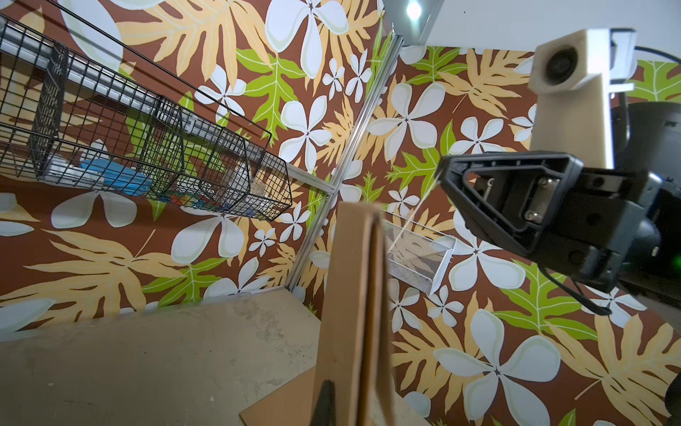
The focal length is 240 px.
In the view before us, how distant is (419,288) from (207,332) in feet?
1.578

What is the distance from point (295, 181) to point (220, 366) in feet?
1.507

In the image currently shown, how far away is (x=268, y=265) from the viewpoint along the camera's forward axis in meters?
0.775

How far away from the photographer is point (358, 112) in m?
0.826

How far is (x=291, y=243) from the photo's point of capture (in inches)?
32.55

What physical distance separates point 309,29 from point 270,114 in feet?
0.665

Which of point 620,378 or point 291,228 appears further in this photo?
point 291,228

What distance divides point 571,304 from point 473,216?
58.5 centimetres

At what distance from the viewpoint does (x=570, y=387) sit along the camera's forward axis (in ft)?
1.664

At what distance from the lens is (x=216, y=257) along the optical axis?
60.5cm

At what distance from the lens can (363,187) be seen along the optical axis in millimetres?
827

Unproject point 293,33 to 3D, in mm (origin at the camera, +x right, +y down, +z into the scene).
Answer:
(-99, -364, 522)

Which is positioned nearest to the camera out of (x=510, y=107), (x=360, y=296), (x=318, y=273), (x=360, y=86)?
(x=360, y=296)

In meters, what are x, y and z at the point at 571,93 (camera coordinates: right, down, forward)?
(0.160, -0.075, 0.163)

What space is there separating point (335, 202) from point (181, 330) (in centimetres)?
55.7

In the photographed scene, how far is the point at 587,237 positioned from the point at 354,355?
0.159 meters

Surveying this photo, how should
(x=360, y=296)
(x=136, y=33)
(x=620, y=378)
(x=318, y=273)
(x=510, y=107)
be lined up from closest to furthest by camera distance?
(x=360, y=296) < (x=136, y=33) < (x=620, y=378) < (x=510, y=107) < (x=318, y=273)

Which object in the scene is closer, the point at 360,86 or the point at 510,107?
the point at 510,107

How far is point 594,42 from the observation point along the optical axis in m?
0.145

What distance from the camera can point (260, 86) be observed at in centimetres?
51.4

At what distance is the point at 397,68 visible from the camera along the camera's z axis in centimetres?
82.6

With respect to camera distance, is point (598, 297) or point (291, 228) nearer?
point (598, 297)

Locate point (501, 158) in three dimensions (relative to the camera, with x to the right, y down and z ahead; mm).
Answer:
(103, -31, 151)
